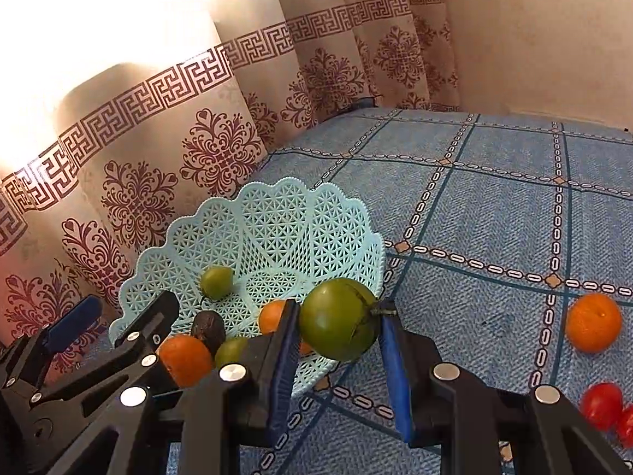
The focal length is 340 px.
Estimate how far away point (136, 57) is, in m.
0.333
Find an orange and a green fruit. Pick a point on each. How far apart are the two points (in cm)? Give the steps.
Orange: pixel (595, 317), depth ≈ 15.3 cm
Green fruit: pixel (337, 324), depth ≈ 10.7 cm
Gap in the image plane ≈ 15.6 cm
Depth gap = 15.3 - 10.7 = 4.6 cm
Straight-line distance = sqrt(gap in the image plane^2 + depth gap^2) = sqrt(15.6^2 + 4.6^2) = 16.3 cm
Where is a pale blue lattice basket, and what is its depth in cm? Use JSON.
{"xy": [286, 238], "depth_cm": 30.0}
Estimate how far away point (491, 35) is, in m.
0.835
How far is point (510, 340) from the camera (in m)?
0.192
